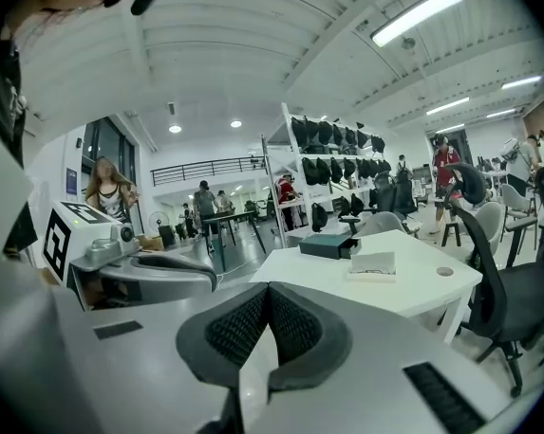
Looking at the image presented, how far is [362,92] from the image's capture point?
6.713ft

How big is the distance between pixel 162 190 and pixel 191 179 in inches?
59.65

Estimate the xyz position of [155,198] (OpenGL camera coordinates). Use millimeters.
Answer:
(-5624, 864, -5755)

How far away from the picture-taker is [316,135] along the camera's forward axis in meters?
1.346

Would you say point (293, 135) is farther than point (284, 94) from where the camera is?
No

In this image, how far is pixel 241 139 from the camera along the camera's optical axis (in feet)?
22.414

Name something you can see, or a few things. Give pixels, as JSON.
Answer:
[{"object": "dark teal glasses case", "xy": [329, 245]}]

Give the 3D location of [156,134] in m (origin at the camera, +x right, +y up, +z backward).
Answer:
(-4.869, 3.477, -4.517)

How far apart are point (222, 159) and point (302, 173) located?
6.555 meters

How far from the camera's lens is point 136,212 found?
4336 millimetres

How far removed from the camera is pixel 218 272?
6.240 feet

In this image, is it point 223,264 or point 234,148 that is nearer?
point 223,264

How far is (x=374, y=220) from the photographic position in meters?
1.188

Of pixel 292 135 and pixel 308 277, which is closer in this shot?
pixel 308 277

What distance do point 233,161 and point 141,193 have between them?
445.2 cm

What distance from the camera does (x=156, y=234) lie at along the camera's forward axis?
489.9 cm

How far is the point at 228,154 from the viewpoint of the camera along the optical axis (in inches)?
264.95

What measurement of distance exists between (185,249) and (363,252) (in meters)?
4.426
